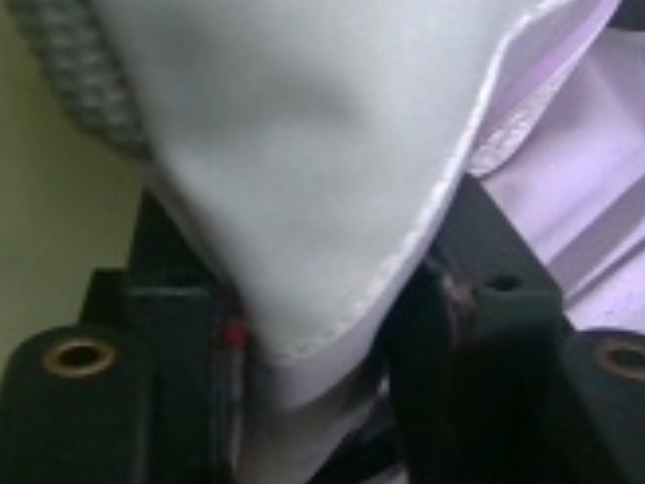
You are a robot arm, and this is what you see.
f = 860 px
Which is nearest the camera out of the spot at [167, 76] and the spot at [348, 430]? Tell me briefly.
the spot at [167, 76]
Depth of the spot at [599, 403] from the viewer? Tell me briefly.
Somewhere near 6.6 centimeters.
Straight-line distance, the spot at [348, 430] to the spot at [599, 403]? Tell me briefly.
It comes to 3.2 centimeters.
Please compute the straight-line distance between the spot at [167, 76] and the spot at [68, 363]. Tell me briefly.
They're about 2.6 centimeters apart.
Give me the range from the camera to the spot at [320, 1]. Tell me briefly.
Roughly 6.3 centimeters.
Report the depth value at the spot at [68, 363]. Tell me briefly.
I'd estimate 7.1 centimeters.
